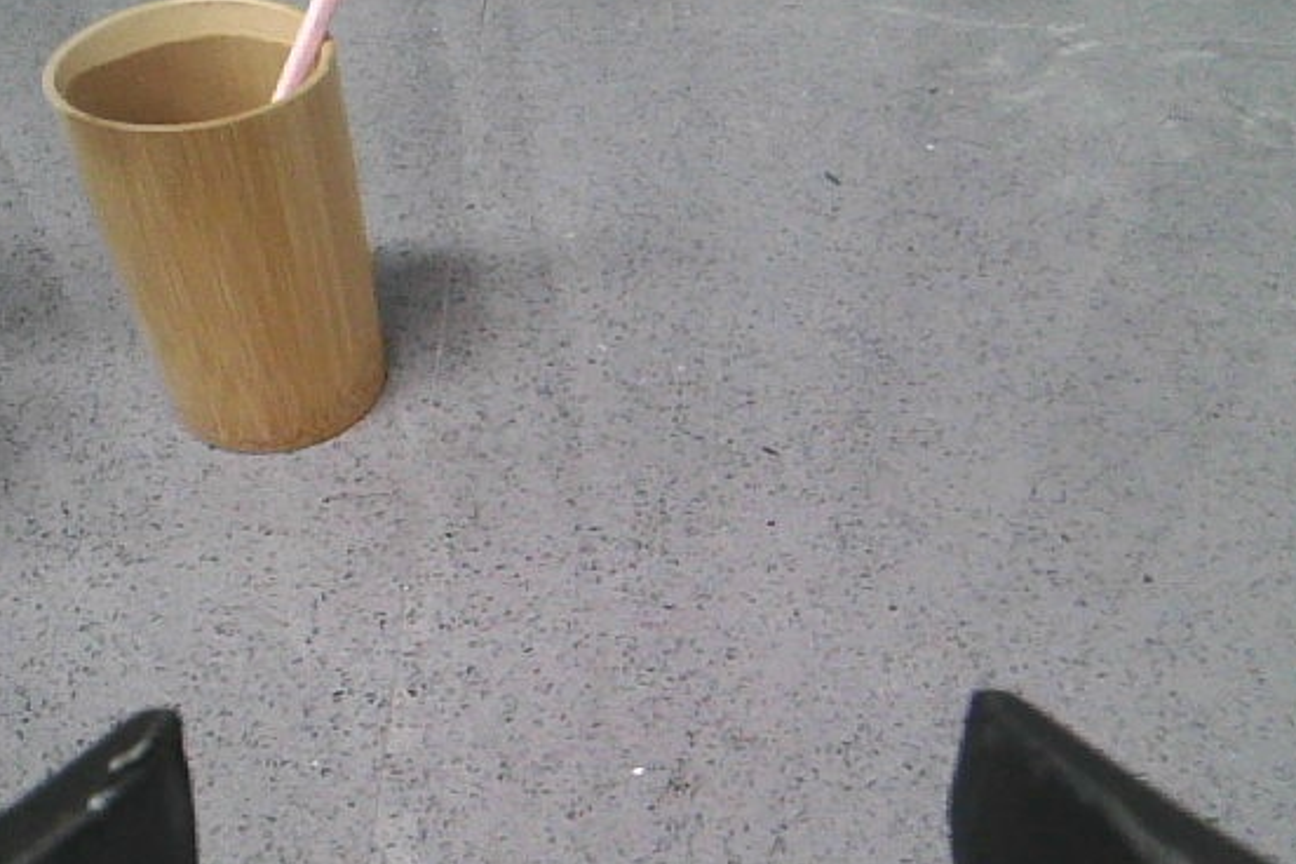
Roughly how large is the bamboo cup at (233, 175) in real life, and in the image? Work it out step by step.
True span ≈ 14.7 cm
Edge pixels: (162, 0), (338, 433)
Span in the image = √((338 − 162)² + (433 − 0)²) = 467 px
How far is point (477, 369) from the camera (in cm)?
43.5
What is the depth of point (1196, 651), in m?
0.35
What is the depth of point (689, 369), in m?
0.43
